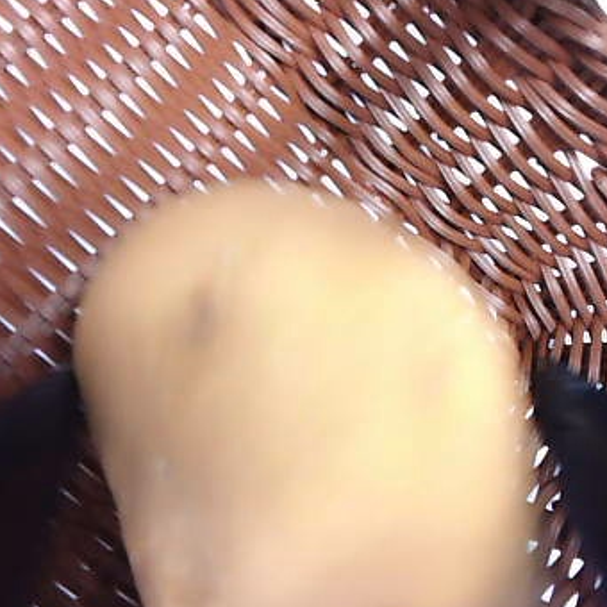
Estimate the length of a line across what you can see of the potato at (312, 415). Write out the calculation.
Real size ≈ 6.4 cm
Opposite edges: (90, 415), (527, 415)
Size in pixels = 527 - 90 = 437 px
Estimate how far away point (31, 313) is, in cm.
16.1
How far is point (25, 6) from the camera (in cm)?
17.0
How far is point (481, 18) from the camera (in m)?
0.167
